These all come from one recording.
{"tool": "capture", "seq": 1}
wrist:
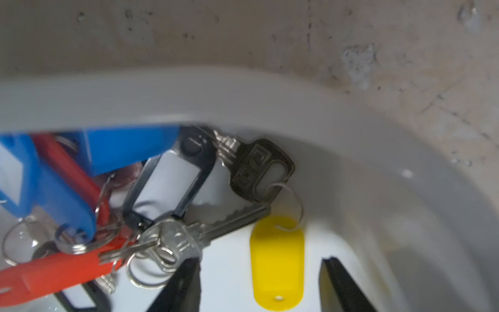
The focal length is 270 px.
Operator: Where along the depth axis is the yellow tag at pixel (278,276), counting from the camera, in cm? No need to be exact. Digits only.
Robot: 12
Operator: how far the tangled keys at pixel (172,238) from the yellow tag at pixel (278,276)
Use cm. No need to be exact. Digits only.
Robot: 5
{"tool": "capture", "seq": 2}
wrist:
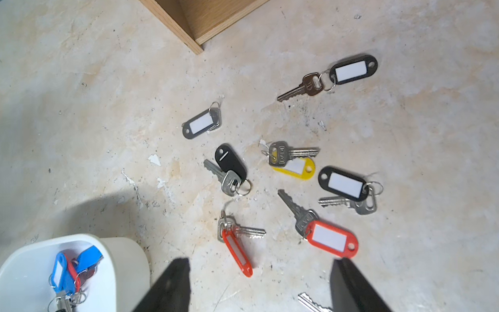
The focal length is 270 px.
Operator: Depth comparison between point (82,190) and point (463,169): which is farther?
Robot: point (82,190)
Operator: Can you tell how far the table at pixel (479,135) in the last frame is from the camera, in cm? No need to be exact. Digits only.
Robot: 24
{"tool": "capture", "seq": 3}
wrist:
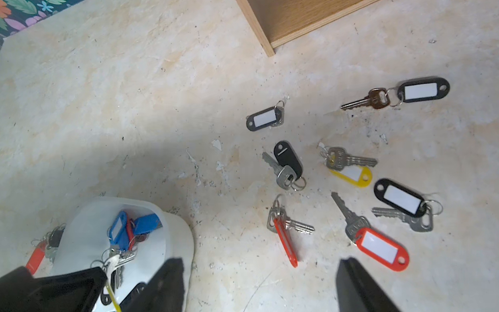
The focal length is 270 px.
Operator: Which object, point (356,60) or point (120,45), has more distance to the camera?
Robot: point (120,45)
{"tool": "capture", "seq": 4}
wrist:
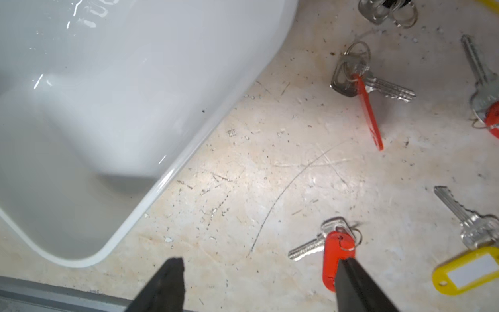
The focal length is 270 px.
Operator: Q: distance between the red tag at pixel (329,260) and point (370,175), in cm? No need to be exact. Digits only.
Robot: 7
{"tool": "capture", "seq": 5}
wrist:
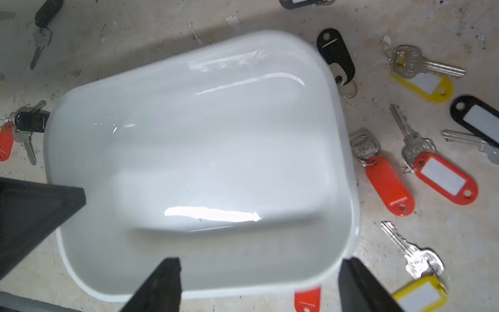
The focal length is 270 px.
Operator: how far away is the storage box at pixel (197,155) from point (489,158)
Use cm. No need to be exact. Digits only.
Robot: 24
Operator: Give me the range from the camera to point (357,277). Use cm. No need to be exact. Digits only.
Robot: 8
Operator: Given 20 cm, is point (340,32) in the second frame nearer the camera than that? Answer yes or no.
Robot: no
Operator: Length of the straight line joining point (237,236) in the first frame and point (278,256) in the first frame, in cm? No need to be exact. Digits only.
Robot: 2
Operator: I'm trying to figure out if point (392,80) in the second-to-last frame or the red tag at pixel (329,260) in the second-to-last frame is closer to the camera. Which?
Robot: point (392,80) in the second-to-last frame
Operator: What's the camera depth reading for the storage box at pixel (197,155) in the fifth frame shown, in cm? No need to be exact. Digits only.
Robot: 26
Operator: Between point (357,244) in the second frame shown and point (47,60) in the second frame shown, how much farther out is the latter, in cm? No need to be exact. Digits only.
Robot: 18
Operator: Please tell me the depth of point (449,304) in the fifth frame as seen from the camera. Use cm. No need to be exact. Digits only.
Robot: 22
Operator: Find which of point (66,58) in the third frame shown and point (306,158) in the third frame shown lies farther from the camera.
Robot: point (66,58) in the third frame shown
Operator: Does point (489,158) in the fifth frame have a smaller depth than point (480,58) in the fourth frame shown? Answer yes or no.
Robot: no
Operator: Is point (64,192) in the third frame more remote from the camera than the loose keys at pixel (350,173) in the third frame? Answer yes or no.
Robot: yes
